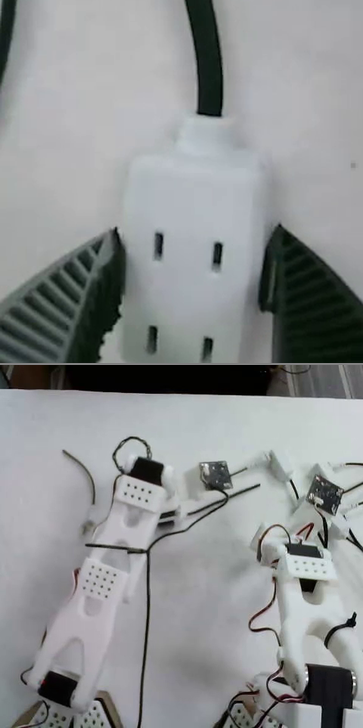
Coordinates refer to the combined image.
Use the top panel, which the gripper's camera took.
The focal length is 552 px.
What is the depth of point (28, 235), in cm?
13.2
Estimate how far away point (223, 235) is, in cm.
10.7
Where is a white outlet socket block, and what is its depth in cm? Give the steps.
Position in the image: (194, 277)
Endpoints: (118, 228), (262, 260)
Size in the image = sqrt((262 - 118)^2 + (260 - 228)^2) = 148 px
Real size: about 2.9 cm
Distance = focal length * real size / size in the image = 552 * 2.9 / 148 = 10.8 cm
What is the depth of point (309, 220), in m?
0.117
